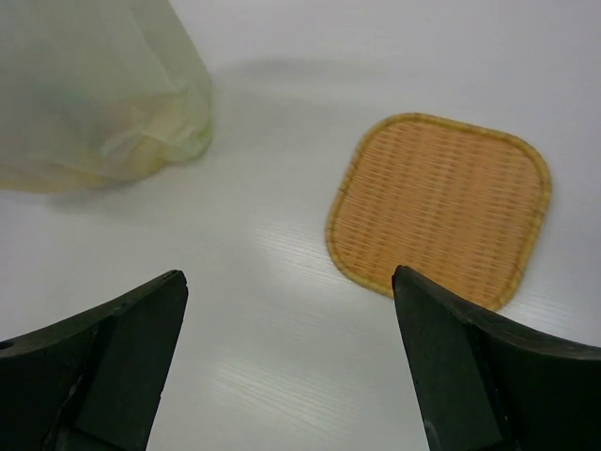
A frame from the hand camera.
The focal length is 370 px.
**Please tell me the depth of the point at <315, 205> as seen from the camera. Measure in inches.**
17.2

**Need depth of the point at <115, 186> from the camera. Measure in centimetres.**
54.4

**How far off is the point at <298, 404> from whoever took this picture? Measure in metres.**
0.393

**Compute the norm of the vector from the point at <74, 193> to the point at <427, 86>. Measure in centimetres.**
52.9

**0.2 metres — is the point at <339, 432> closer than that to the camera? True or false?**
false

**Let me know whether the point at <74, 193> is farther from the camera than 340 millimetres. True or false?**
true

